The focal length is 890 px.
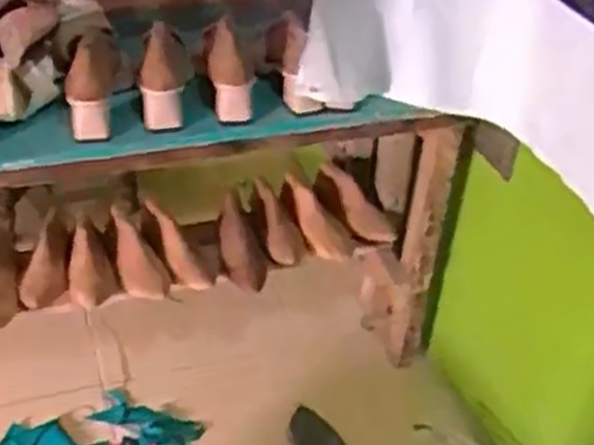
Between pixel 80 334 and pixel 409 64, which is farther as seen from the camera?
pixel 80 334

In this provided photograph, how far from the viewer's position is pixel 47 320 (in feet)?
6.037

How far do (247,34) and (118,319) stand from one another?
2.214 feet

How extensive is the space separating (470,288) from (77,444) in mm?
761

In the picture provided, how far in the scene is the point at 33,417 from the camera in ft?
5.228

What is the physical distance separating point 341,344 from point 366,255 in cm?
23.2

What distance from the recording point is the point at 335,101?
1.315 metres

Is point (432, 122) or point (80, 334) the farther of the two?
point (80, 334)

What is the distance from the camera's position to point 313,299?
5.865ft

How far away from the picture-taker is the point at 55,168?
3.943ft

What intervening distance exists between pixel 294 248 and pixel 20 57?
697mm

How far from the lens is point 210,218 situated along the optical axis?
5.860 feet

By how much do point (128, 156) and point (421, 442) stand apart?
0.782 meters

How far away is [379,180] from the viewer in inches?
65.62

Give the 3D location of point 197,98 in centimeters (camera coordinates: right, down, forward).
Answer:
(-15.6, -19.3, 137.5)

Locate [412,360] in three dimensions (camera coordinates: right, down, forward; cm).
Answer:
(23.3, 27.6, 180.6)

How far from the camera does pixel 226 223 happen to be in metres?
1.778

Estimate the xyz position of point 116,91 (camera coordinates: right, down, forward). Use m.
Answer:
(-0.272, -0.197, 1.323)

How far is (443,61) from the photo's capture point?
1.435 m

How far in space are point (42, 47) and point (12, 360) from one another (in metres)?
0.791

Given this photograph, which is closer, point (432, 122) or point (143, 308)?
point (432, 122)
